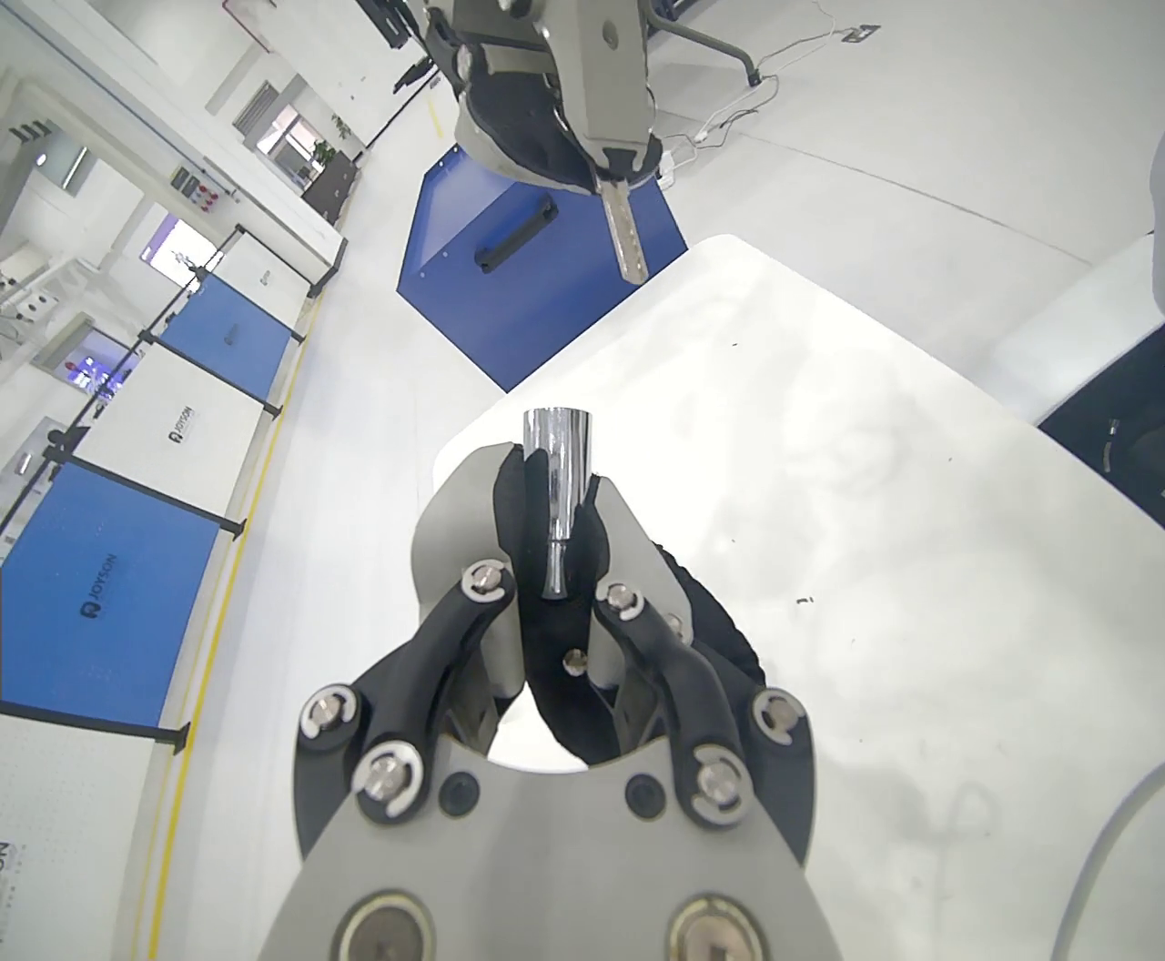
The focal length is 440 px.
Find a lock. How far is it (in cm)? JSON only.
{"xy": [555, 473], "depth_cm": 11.0}
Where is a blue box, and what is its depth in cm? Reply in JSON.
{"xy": [508, 247], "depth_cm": 62.7}
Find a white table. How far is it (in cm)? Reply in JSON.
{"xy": [820, 440], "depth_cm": 39.2}
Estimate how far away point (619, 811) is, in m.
0.057
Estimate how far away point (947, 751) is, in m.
0.250
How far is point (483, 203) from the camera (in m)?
0.640
